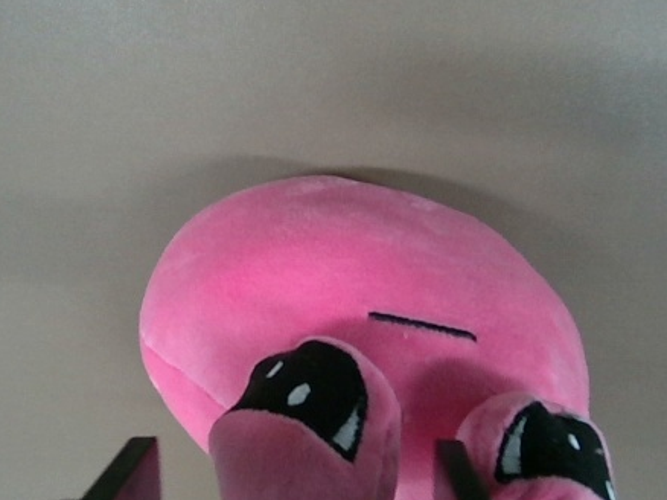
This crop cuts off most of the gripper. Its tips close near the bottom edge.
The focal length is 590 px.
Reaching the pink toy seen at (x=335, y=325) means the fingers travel 1 cm right, 4 cm up and 2 cm forward.
